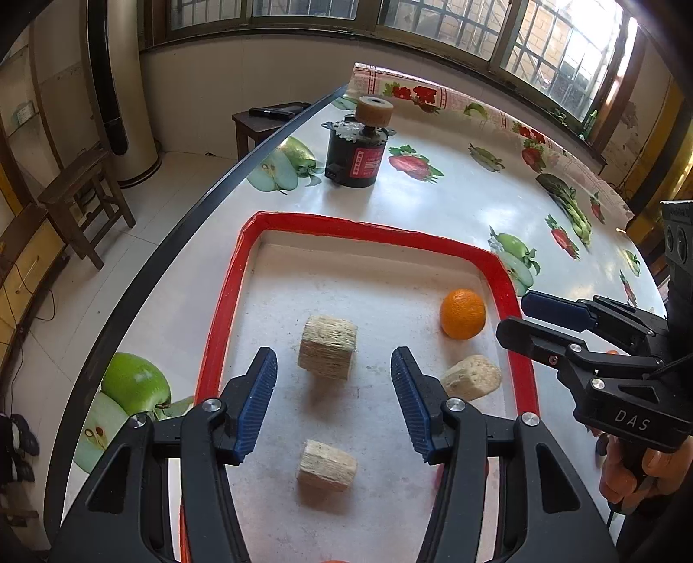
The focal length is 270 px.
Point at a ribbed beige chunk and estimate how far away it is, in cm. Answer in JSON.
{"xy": [328, 353], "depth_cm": 12.8}
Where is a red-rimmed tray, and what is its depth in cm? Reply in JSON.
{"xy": [225, 299], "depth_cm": 14.2}
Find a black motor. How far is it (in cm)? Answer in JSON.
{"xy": [357, 154], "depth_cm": 23.1}
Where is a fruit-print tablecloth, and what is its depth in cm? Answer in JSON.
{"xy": [433, 208], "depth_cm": 26.5}
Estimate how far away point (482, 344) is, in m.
0.180
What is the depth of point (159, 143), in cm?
147.9
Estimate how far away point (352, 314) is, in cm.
17.8
